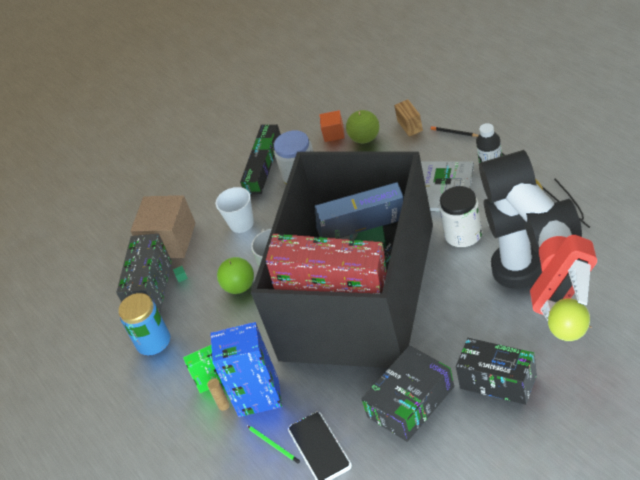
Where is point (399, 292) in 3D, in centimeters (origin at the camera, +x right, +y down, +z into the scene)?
(15.0, 9.9, 202.5)

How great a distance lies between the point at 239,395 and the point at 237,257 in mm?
361

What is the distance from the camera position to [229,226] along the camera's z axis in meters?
2.428

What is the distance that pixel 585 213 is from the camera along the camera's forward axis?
225.4 cm

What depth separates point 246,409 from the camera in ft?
6.795

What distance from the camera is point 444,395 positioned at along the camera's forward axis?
201.0 centimetres

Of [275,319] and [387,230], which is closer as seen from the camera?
[275,319]

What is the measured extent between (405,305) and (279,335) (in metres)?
0.252

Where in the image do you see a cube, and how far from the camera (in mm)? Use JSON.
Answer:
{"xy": [332, 126], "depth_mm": 2542}

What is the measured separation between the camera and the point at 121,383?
220.5 cm

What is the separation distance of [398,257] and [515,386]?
31.9 centimetres

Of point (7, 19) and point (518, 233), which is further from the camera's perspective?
point (7, 19)

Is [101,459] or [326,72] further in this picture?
[326,72]

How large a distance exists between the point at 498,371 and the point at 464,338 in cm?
16.9

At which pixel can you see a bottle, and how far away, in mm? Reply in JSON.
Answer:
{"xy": [488, 143], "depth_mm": 2330}

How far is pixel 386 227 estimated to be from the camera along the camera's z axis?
7.683 ft

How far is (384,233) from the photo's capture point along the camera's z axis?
7.647 ft

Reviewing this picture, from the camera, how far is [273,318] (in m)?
2.049

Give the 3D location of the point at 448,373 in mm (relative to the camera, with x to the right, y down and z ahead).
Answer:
(238, 248, 1987)
